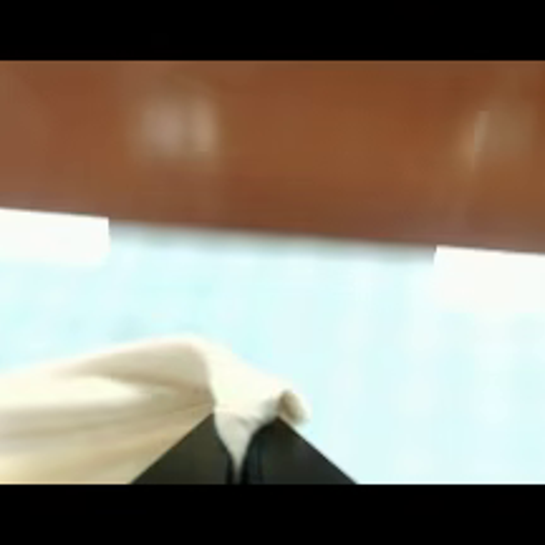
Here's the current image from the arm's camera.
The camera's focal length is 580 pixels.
Of the point at (x=215, y=253) and the point at (x=392, y=374), the one with the larger depth is the point at (x=215, y=253).
The range from the camera to the point at (x=357, y=329) is 699 millimeters.
By my estimate, the point at (x=119, y=256) is 783 millimeters from the camera.
In the real scene, the point at (x=301, y=233) and the point at (x=215, y=253) are separated by 121 millimeters, point to point.
By my estimate, the point at (x=324, y=309) is 721 millimeters from the camera.
